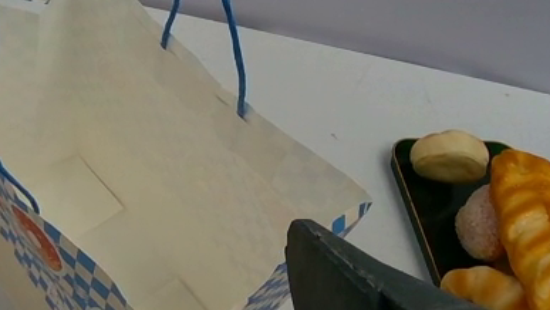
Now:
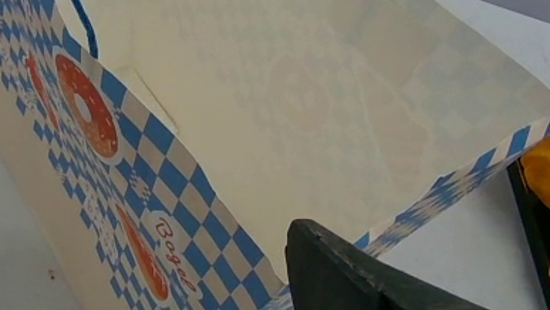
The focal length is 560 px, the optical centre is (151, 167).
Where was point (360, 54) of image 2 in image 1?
[240, 158]
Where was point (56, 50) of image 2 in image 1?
[10, 201]
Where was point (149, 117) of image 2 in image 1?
[78, 251]
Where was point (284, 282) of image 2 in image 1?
out of view
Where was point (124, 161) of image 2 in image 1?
[67, 275]
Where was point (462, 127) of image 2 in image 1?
[314, 209]
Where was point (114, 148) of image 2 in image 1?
[59, 266]
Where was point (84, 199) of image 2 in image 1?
[47, 288]
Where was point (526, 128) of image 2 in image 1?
[343, 216]
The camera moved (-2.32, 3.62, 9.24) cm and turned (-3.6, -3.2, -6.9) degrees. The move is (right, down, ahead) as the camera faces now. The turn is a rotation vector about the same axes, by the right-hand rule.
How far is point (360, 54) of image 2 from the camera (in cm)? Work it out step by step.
Same point in image 1: (240, 158)
Lens distortion: small
Corrected for the turn = (240, 158) rotated by (3.6, 3.2, 6.9) degrees = (275, 135)
Disparity in x = 275 - 360 = -85 px
Pixels from centre = 275 - 151 = 124 px
Depth = (focal length * move right - pixels from centre * move ahead) / disparity = (560 * (-2.32) - 124 * 9.24) / (-85) = (-1299.2 - 1145.76) / (-85) = -2444.96 / (-85) = 28.8 cm
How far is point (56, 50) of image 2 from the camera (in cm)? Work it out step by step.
Same point in image 1: (10, 201)
Lens distortion: small
Corrected for the turn = (10, 201) rotated by (3.6, 3.2, 6.9) degrees = (42, 151)
Disparity in y = 151 - 50 = 101 px
Pixels from centre = 151 - 167 = -16 px
Depth = (focal length * move down - pixels from centre * move ahead) / disparity = (560 * 3.62 - (-16) * 9.24) / 101 = (2027.2 - (-147.84)) / 101 = 2175.04 / 101 = 21.5 cm
